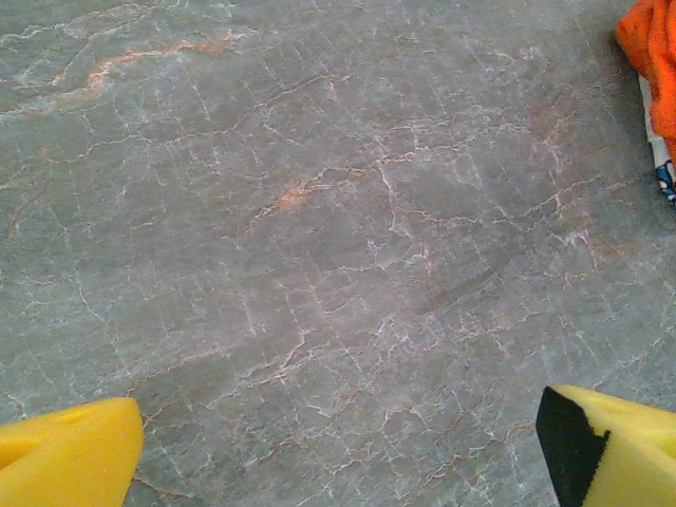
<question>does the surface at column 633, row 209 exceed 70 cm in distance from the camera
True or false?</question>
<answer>false</answer>
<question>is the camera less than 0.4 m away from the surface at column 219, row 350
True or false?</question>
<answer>true</answer>
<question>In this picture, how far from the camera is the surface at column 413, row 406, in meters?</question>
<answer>Roughly 0.214 m from the viewpoint.</answer>
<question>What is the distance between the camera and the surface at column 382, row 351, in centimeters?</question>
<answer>Somewhere near 21.7 cm.</answer>
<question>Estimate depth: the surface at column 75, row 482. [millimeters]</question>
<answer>Its depth is about 73 mm.</answer>
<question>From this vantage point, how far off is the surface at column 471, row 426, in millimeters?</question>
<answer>It's roughly 222 mm from the lens.</answer>
